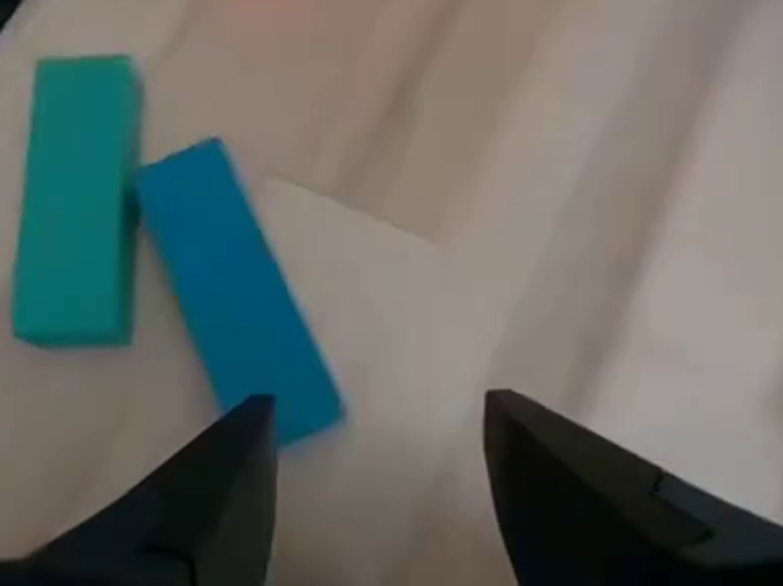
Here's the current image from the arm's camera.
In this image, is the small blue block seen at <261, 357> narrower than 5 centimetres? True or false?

True.

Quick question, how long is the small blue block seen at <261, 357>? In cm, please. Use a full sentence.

The span of the small blue block seen at <261, 357> along its longest direction is 7.3 centimetres.

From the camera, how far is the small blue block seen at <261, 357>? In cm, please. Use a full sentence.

In this image, the depth of the small blue block seen at <261, 357> is roughly 14.5 centimetres.

